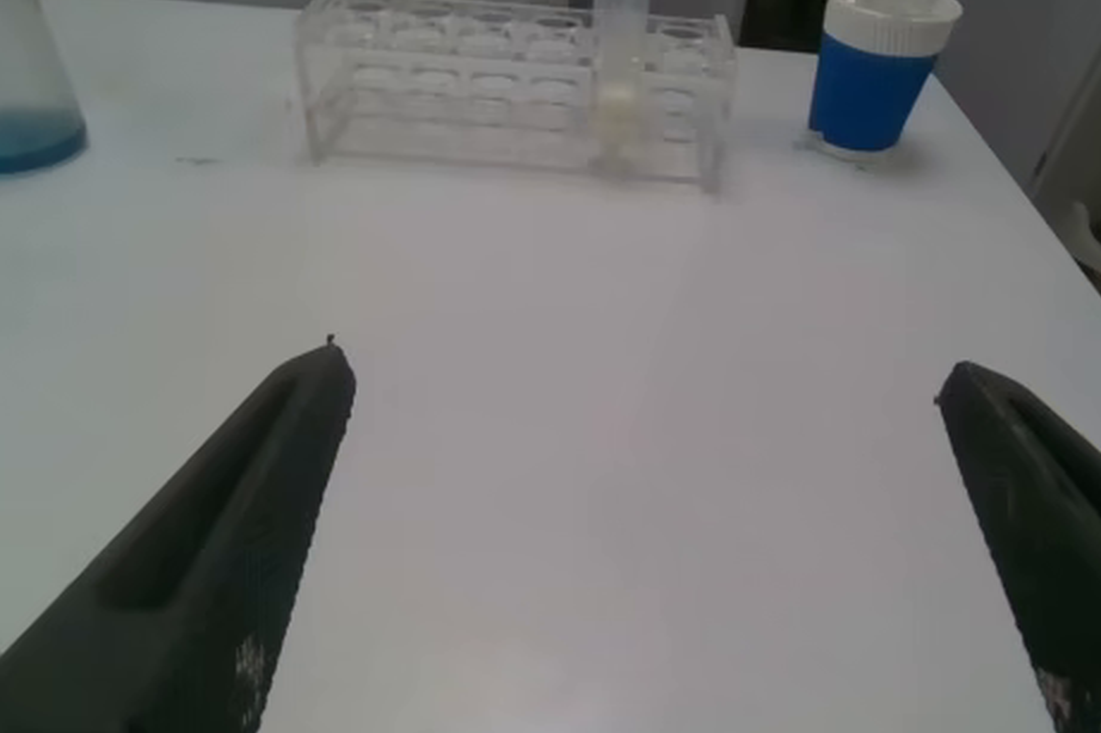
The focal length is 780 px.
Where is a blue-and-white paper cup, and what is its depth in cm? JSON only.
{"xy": [892, 15], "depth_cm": 42.8}
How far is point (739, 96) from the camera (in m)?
0.557
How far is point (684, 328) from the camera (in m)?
0.358
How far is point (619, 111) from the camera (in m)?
0.430
